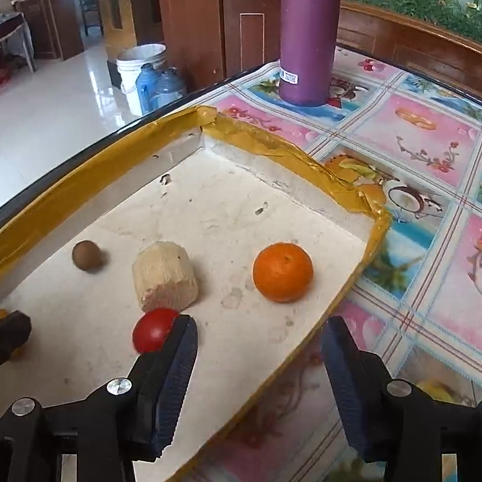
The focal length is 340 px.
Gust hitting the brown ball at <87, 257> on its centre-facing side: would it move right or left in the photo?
left
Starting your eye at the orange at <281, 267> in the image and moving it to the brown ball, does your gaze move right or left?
left
